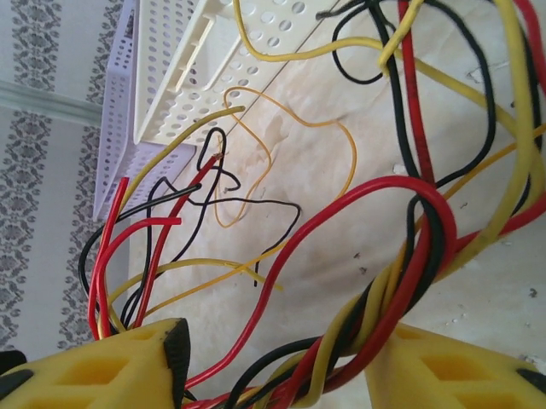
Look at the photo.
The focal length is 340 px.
### Tell me: is the white basket located at (209, 63) closer to or farther from the camera than the lilac basket located at (122, 158)?
Closer.

### The white basket located at (209, 63) is where the lilac basket located at (122, 158) has to end up. Which way does it move, left or right?
Right.

### Image-space vertical direction of the lilac basket located at (122, 158) relative to the white basket located at (209, 63): up or down?
Down.

